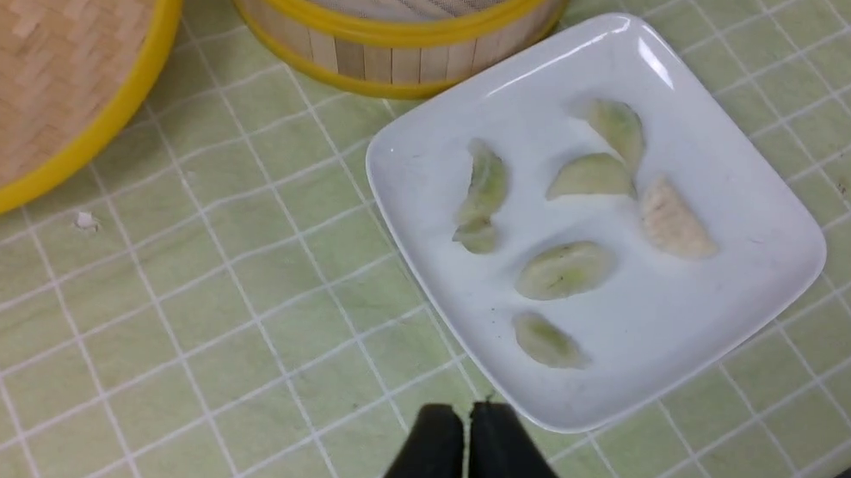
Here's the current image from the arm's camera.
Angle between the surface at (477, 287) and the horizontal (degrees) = 1
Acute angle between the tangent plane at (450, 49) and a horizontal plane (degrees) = 90
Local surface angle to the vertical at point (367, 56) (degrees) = 0
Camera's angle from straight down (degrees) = 22
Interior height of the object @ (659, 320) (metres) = 0.017
